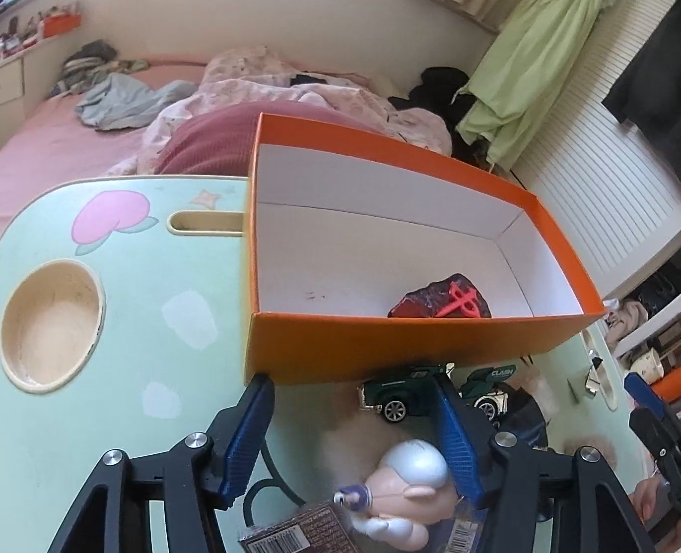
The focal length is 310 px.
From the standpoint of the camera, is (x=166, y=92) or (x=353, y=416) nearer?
(x=353, y=416)

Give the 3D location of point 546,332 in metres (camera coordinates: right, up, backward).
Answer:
(0.120, -0.031, -0.148)

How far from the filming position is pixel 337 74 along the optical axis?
109.5 centimetres

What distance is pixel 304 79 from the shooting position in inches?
34.66

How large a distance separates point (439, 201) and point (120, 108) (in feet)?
3.037

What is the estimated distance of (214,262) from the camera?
0.527 ft

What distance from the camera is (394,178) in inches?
7.89

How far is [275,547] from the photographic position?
0.071 m

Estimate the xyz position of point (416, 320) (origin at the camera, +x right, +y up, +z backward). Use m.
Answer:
(0.025, -0.014, -0.100)

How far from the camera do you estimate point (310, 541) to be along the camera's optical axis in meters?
0.076

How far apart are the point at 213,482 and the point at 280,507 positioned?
57 millimetres

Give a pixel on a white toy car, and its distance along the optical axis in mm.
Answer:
(490, 400), 117 mm

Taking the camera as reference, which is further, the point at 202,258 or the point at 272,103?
the point at 272,103

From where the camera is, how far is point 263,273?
0.538 ft

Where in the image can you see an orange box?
(400,345)

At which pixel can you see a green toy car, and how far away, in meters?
[395,395], 0.123 meters

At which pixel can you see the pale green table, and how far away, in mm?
(117, 340), 116 mm

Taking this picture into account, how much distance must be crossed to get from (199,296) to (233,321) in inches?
0.91

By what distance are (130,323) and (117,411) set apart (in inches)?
1.73

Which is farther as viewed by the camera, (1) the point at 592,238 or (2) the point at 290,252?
(1) the point at 592,238

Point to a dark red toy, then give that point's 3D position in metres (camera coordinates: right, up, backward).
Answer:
[442,303], at (0.055, -0.014, -0.158)

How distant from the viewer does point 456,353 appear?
139 mm
